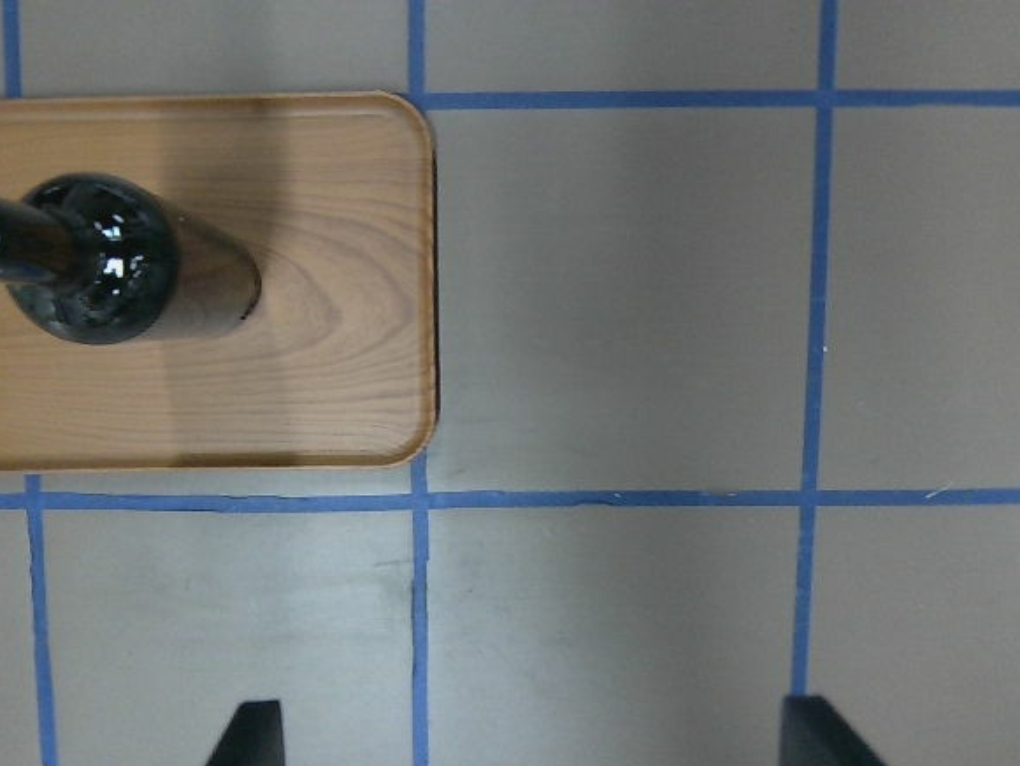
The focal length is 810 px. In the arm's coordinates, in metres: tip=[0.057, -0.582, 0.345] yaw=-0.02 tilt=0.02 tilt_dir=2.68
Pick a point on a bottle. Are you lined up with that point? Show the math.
Bottle: at (97, 259)
Where the gripper would land: (492, 461)
Gap right in the picture ≈ -0.149 m
Gap up in the picture ≈ 0.106 m
Picture right, in the arm's axes = (cos(yaw), sin(yaw)) = (cos(-0.02), sin(-0.02)) = (1.000, -0.020)
Picture up, in the arm's axes = (-sin(yaw), cos(yaw)) = (0.020, 1.000)
Move = gap right × picture right + gap up × picture up = -0.149 × (1.000, -0.020) + 0.106 × (0.020, 1.000) = (-0.147, 0.109) m
Target = tip + move = (0.057, -0.582) + (-0.147, 0.109) = (-0.090, -0.473) m
Distance to move = √((-0.147)² + 0.109²) = 0.183 m
Lined up (within 0.02 m)? 0.183 ≥ 0.02, so no
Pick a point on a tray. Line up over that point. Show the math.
Tray: at (320, 180)
Where the gripper would land: (492, 461)
Gap right in the picture ≈ -0.102 m
Gap up in the picture ≈ 0.172 m
Picture right, in the arm's axes = (cos(yaw), sin(yaw)) = (cos(-0.02), sin(-0.02)) = (1.000, -0.020)
Picture up, in the arm's axes = (-sin(yaw), cos(yaw)) = (0.020, 1.000)
Move = gap right × picture right + gap up × picture up = -0.102 × (1.000, -0.020) + 0.172 × (0.020, 1.000) = (-0.099, 0.174) m
Target = tip + move = (0.057, -0.582) + (-0.099, 0.174) = (-0.042, -0.408) m
Distance to move = √((-0.099)² + 0.174²) = 0.200 m
Already lined up (within 0.02 m)? 0.200 ≥ 0.02, so no
